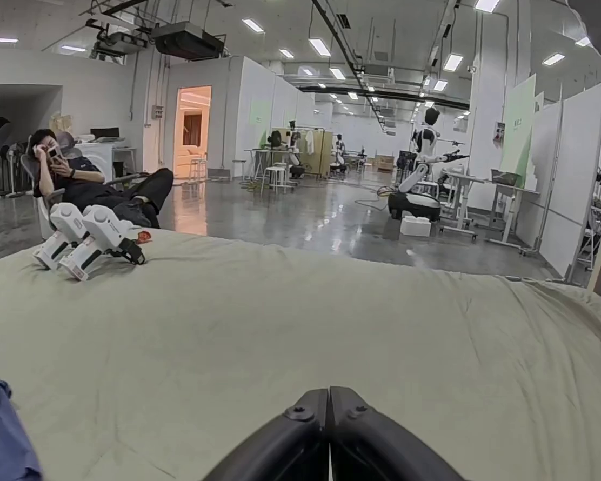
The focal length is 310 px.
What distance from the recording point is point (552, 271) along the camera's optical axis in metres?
2.21

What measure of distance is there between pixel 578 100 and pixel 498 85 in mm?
3217

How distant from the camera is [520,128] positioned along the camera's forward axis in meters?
2.95

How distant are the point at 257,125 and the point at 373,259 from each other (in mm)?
5577

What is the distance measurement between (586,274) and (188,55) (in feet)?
27.48

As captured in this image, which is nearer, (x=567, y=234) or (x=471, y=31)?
(x=567, y=234)

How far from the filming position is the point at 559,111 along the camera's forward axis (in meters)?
2.27

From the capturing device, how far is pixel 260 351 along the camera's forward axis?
1.579 ft

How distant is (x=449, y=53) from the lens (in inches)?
218.03

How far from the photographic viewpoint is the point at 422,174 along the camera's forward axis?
12.193ft

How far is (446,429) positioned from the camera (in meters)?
0.32

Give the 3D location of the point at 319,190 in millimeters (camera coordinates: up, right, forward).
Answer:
(970, 362, 5896)

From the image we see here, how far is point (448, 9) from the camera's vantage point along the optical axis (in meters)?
4.41

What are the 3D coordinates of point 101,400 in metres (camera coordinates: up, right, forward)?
(-0.211, -0.280, 0.330)

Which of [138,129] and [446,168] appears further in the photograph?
[138,129]

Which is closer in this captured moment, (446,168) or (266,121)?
(446,168)

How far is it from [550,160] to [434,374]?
11.221 feet

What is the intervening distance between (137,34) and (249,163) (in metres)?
4.27

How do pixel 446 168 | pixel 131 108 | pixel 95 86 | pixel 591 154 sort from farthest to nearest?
pixel 131 108 → pixel 95 86 → pixel 446 168 → pixel 591 154

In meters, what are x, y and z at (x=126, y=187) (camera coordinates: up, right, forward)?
(0.350, -1.136, 1.801)

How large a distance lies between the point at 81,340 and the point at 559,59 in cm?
811.9

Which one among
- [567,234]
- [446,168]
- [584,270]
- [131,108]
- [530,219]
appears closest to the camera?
[567,234]

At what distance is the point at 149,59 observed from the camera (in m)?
6.11
